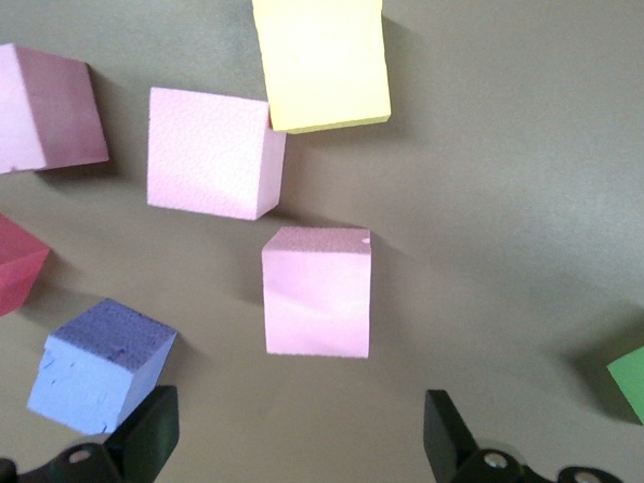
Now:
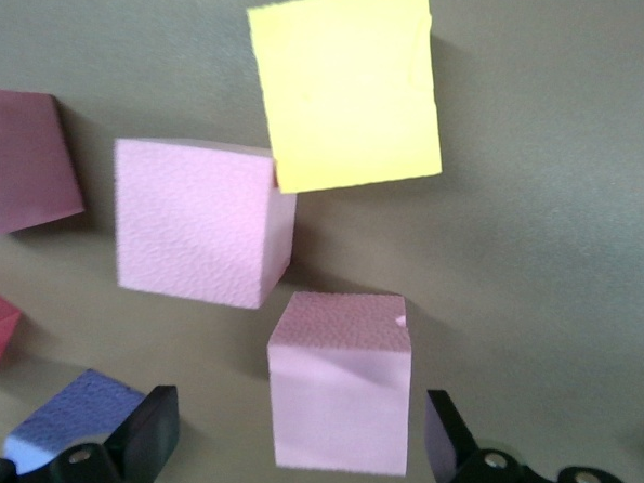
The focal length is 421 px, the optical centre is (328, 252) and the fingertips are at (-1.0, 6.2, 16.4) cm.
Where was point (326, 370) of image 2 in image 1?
[306, 271]
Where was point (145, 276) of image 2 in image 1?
[169, 195]
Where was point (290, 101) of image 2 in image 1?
[281, 60]
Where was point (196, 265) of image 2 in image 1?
[209, 186]
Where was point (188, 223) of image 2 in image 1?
[204, 153]
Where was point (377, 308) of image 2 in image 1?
[347, 234]
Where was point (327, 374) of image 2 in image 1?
[307, 274]
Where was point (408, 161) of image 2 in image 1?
[367, 106]
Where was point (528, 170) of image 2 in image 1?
[465, 127]
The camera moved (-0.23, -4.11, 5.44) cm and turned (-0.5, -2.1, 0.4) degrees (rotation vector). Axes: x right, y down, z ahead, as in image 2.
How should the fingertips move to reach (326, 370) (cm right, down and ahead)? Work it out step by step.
In image 1: (306, 271)
Lens distortion: small
With the camera's turn undone = (306, 271) rotated by (0.5, 2.1, -0.4) degrees = (322, 267)
Parallax in y = 267 - 370 = -103 px
Pixels from centre = 267 - 252 = 15 px
Depth = (focal length * move down - pixels from centre * move ahead) / parallax = (421 * (-4.11) - 15 * 5.44) / (-103) = (-1730.31 - 81.6) / (-103) = -1811.91 / (-103) = 17.6 cm
Right of the camera = (x - centre x) * depth / focal length = (326 - 328) * 17.6 / 421 = -0.1 cm
Down from the camera = (y - centre y) * depth / focal length = (370 - 252) * 17.6 / 421 = 4.9 cm
Offset = (right, down, depth) - fingertips = (-0.1, 4.9, 17.6) - (-1.0, 6.2, 16.4) = (0.9, -1.3, 1.2) cm
Between the fingers? maybe
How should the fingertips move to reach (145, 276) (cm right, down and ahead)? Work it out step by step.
In image 1: (169, 195)
Lens distortion: small
With the camera's turn undone = (169, 195) rotated by (0.5, 2.1, -0.4) degrees = (186, 193)
Parallax in y = 193 - 276 = -83 px
Pixels from centre = 193 - 252 = -59 px
Depth = (focal length * move down - pixels from centre * move ahead) / parallax = (421 * (-4.11) - (-59) * 5.44) / (-83) = (-1730.31 - (-320.96)) / (-83) = -1409.35 / (-83) = 17.0 cm
Right of the camera = (x - centre x) * depth / focal length = (145 - 328) * 17.0 / 421 = -7.4 cm
Down from the camera = (y - centre y) * depth / focal length = (276 - 252) * 17.0 / 421 = 1.0 cm
Offset = (right, down, depth) - fingertips = (-7.4, 1.0, 17.0) - (-1.0, 6.2, 16.4) = (-6.4, -5.2, 0.6) cm
Between the fingers? no
